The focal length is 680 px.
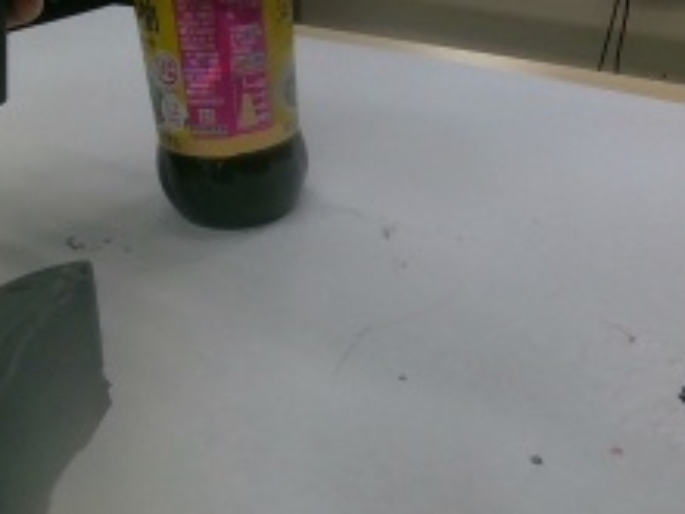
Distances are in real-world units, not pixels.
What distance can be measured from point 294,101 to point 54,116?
8.03 inches

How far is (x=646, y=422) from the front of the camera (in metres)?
0.190

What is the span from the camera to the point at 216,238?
11.02 inches

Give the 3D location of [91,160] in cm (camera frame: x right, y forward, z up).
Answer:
(-13.1, 35.0, 5.0)

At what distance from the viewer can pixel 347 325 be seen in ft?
0.754

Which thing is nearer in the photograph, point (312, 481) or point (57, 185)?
point (312, 481)

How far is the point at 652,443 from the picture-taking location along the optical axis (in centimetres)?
18.3

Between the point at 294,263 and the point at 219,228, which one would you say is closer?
the point at 294,263

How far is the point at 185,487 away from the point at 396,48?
488 mm

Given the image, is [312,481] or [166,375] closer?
[312,481]

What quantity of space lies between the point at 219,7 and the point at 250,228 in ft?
0.298

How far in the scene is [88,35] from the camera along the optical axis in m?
0.564

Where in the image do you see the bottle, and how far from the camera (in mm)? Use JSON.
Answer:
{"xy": [219, 45], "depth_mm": 242}

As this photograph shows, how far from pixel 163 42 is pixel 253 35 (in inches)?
1.29

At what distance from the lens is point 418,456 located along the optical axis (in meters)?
0.181

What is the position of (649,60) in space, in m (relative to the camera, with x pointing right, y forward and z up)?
(0.646, 1.422, 0.414)

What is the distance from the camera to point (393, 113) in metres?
0.394

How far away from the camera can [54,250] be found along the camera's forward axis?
27.5 centimetres
